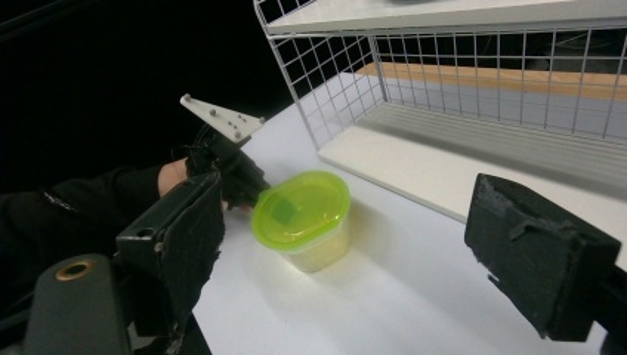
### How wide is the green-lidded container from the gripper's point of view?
About 3.9 inches.

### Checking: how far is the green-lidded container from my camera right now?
About 13.0 inches.

